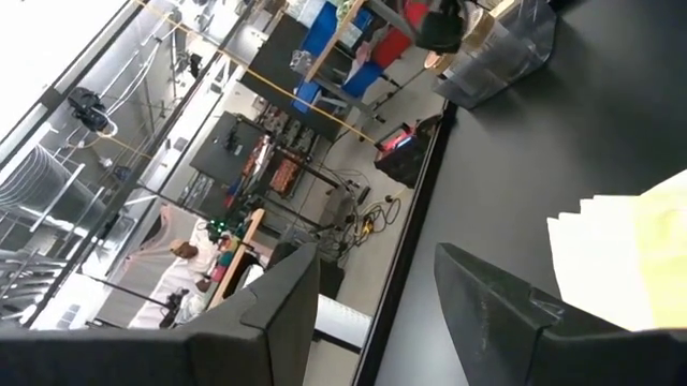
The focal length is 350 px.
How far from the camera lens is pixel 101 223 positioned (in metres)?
3.95

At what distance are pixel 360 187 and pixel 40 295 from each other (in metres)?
3.68

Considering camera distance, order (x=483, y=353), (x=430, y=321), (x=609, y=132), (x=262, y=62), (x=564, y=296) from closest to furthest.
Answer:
(x=483, y=353)
(x=564, y=296)
(x=609, y=132)
(x=430, y=321)
(x=262, y=62)

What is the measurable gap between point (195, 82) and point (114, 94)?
3.218ft

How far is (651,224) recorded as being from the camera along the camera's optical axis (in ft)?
0.85

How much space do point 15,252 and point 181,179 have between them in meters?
1.81

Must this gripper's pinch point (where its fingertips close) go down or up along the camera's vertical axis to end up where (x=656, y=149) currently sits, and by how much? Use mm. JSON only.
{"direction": "up", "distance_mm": 62}

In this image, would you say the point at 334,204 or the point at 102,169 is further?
the point at 102,169

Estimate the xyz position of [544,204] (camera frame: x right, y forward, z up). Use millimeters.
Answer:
(225, 393, -9)

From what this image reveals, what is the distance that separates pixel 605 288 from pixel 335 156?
4923 mm

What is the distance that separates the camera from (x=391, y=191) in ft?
9.57

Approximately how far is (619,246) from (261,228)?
318.6cm

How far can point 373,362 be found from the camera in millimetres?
513

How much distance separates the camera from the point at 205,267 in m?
3.25

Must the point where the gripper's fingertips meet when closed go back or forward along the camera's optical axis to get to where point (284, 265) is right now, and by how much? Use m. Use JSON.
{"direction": "back", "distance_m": 0.023}

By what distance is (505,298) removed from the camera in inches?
2.70

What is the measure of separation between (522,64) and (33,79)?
3.51m

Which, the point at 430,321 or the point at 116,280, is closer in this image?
the point at 430,321

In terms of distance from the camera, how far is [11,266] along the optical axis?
3.65 metres

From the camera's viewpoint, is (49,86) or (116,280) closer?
(49,86)

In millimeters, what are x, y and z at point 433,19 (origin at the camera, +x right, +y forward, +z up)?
(108, 432, 221)

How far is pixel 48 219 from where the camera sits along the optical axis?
3884 millimetres

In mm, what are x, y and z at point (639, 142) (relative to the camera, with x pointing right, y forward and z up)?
(282, 331, 52)

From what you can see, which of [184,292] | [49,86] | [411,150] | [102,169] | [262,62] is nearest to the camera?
[411,150]

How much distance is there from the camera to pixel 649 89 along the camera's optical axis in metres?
0.35

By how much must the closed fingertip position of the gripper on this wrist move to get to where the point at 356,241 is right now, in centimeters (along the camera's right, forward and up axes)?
(7.9, 292.8, -37.7)

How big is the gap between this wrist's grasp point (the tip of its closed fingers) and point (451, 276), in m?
0.03
